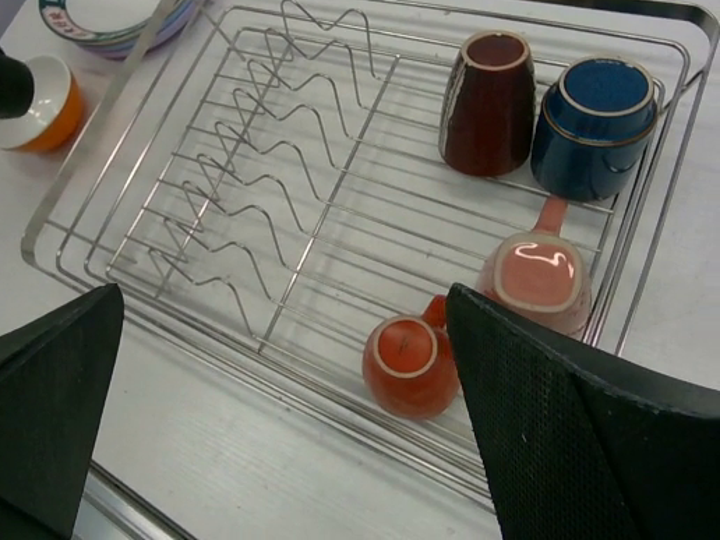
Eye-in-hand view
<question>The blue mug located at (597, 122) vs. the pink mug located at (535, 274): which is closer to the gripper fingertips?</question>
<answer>the pink mug</answer>
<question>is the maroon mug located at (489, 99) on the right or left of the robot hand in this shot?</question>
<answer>right</answer>
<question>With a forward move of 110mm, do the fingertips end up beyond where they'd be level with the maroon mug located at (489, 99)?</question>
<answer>nope</answer>
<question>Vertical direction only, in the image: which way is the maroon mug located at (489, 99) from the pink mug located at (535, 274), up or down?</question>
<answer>up</answer>
